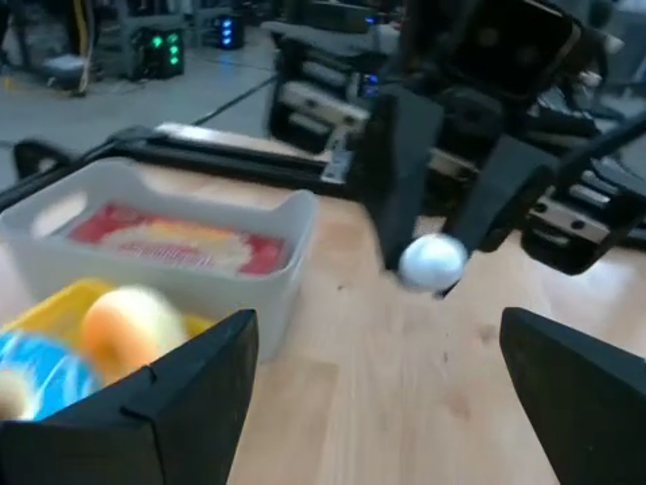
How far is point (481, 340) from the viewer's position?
1.154ft

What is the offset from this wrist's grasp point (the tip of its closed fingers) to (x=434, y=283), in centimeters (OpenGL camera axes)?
(2.0, 0.8, -2.5)

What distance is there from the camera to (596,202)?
0.19 m

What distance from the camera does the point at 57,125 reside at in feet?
9.86

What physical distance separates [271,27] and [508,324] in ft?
3.42

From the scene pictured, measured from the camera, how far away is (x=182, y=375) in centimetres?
7.2

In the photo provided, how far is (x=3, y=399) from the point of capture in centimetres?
18.7

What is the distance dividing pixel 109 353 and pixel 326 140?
0.16 meters

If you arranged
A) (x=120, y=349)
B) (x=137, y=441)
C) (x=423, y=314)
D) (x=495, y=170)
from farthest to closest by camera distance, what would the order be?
1. (x=423, y=314)
2. (x=120, y=349)
3. (x=495, y=170)
4. (x=137, y=441)

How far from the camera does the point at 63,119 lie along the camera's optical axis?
3.12 m

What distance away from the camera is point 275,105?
217 millimetres

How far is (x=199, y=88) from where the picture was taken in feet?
13.97

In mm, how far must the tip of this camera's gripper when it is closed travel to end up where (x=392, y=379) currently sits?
216

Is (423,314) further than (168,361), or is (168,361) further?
(423,314)

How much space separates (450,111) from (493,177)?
43 millimetres

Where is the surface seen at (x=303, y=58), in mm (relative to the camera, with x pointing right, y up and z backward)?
(-9, 84, -199)

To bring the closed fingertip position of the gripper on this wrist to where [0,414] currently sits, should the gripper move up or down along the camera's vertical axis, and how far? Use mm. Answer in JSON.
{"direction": "down", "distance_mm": 51}

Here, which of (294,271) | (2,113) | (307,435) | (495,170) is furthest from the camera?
(2,113)

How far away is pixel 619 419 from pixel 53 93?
440.2 centimetres

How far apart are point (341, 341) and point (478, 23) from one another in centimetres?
23.5

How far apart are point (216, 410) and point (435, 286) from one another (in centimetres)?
8.0

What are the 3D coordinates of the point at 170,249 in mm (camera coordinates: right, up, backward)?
(-116, -6, -336)

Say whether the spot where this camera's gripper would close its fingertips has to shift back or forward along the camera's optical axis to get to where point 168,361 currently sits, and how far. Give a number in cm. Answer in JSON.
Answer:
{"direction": "back", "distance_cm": 3.2}

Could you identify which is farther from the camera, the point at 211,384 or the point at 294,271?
the point at 294,271

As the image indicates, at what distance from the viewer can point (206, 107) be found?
370.4 centimetres

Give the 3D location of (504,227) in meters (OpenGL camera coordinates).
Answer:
(0.081, 0.007, -0.193)

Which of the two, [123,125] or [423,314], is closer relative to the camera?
[423,314]
